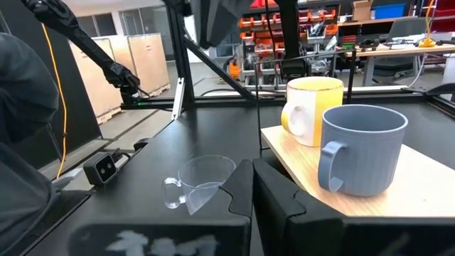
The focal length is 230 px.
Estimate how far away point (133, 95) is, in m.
0.848
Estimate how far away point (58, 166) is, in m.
2.213
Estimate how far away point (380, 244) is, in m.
0.035
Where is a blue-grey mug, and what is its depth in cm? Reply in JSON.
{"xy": [362, 139], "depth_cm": 23.1}
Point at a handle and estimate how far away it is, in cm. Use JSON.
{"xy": [330, 183], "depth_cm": 25.6}
